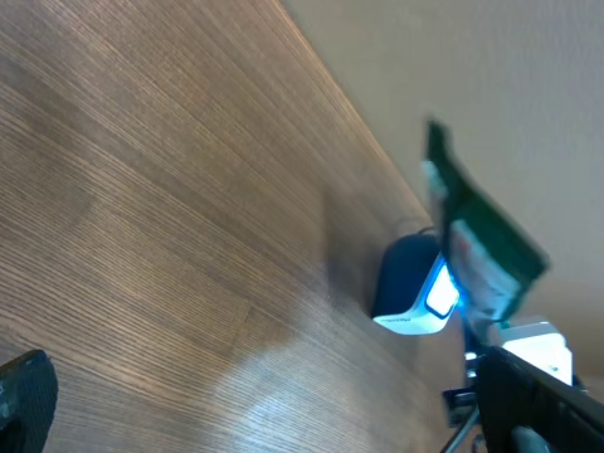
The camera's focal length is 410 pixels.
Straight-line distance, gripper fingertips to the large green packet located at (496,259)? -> ~225 millimeters
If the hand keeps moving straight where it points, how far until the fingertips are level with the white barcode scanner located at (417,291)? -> ~313 millimeters
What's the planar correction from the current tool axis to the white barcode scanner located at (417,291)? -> right 168 millimeters; down 196 millimeters
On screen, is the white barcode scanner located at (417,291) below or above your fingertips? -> above
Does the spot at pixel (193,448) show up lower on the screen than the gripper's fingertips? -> yes
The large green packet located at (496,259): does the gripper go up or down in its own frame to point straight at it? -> down
